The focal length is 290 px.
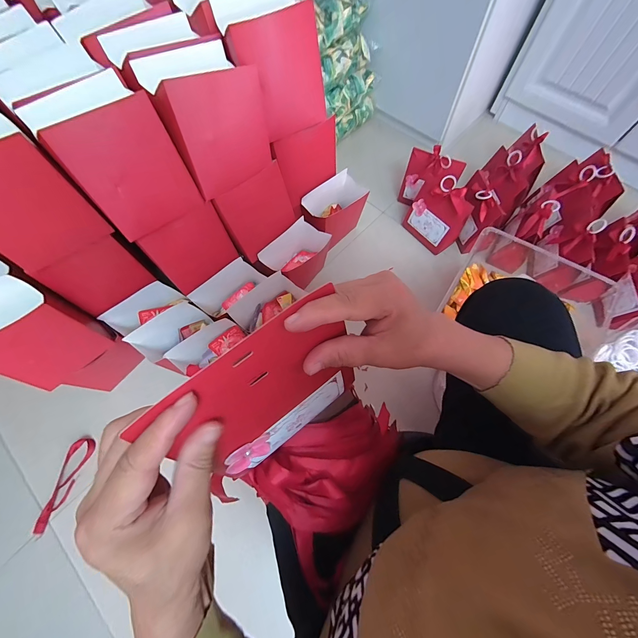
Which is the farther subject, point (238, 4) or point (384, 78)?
point (384, 78)

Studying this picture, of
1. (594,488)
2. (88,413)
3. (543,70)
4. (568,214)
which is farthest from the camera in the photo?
(88,413)

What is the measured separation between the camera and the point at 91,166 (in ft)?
1.380

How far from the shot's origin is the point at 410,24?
2.715 ft

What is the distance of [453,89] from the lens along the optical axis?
86.8 cm

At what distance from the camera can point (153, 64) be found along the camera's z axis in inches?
17.89

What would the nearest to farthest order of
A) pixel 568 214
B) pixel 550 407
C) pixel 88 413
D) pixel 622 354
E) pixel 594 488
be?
pixel 594 488, pixel 550 407, pixel 622 354, pixel 568 214, pixel 88 413

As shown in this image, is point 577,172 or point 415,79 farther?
point 415,79

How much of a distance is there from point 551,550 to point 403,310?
17.5 centimetres

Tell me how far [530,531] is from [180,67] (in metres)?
0.726

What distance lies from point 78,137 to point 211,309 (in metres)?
0.420

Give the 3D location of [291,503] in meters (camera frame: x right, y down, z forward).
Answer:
(-0.029, 0.195, 0.304)

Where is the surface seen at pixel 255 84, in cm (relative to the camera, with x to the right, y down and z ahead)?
(-10.7, -39.3, 48.2)

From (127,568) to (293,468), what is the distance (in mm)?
177

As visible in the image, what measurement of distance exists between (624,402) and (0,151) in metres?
0.738

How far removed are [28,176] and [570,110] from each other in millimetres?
1378

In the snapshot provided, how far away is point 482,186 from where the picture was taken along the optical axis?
75.1cm

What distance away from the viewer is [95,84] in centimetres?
43.0

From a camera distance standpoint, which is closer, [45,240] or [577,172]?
[45,240]

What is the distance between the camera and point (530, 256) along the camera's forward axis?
2.715ft

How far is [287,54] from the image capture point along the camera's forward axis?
0.490 meters

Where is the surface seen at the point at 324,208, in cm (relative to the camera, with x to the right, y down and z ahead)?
(1.6, -33.1, 86.1)

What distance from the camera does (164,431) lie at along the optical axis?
0.155 m
